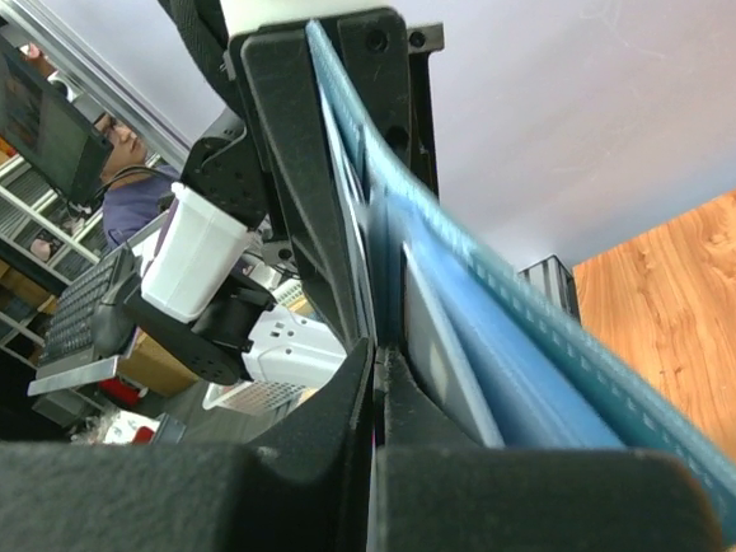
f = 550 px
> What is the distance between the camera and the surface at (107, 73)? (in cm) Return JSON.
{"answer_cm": 68.8}
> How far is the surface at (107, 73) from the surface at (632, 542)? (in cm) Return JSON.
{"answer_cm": 78.3}
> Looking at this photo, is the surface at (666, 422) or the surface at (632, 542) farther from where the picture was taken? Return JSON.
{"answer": "surface at (666, 422)"}
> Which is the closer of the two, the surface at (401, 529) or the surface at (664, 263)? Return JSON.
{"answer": "surface at (401, 529)"}
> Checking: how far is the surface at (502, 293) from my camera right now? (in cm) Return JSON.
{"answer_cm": 8.8}
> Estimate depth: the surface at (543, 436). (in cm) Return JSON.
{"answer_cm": 7.6}
